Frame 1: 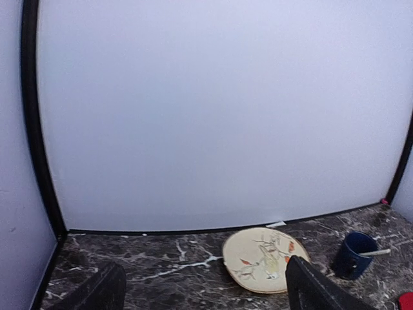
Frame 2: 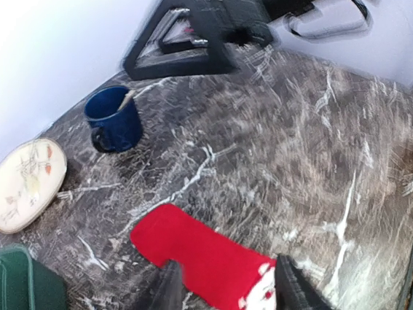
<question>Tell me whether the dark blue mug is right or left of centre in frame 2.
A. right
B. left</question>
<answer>B</answer>
